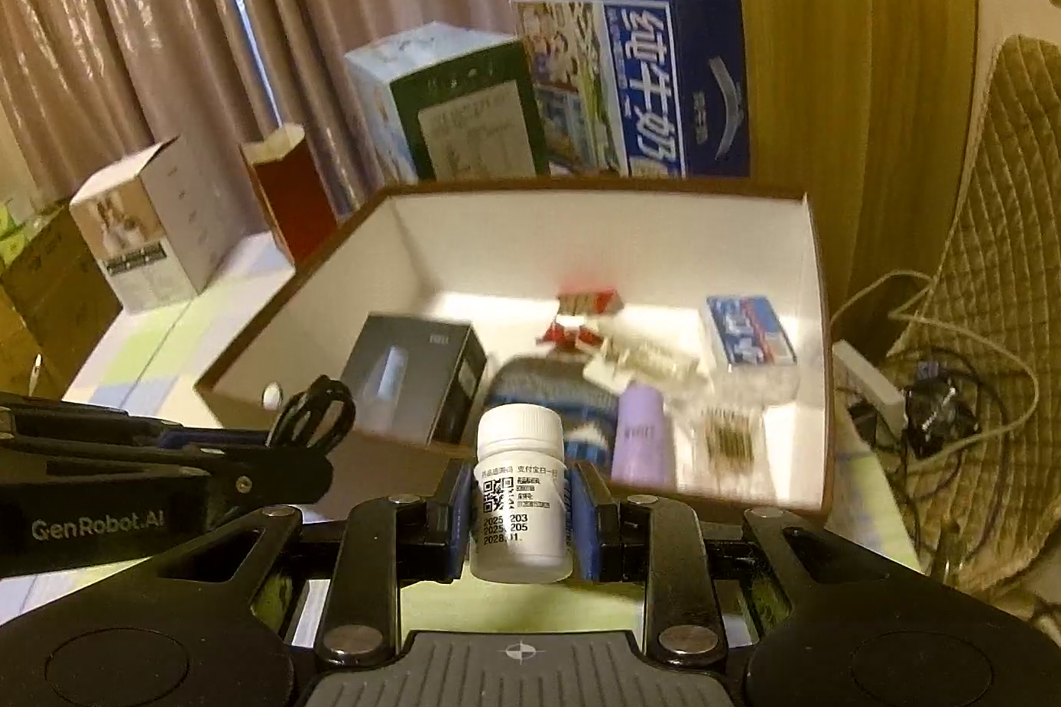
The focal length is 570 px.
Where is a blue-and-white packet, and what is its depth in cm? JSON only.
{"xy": [749, 329], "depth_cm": 36.0}
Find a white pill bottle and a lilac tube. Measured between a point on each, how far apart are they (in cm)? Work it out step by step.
White pill bottle: at (522, 490), depth ≈ 13.0 cm
Lilac tube: at (642, 432), depth ≈ 33.5 cm
Offset in the image plane ≈ 7.6 cm
Depth offset = 33.5 - 13.0 = 20.5 cm
Distance = √(offset in the image plane² + depth offset²) = √(7.6² + 20.5²) = 21.9 cm
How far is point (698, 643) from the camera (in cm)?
5.7
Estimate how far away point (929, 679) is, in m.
0.041
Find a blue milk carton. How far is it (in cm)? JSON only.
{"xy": [675, 77], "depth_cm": 43.4}
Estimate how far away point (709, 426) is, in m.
0.321
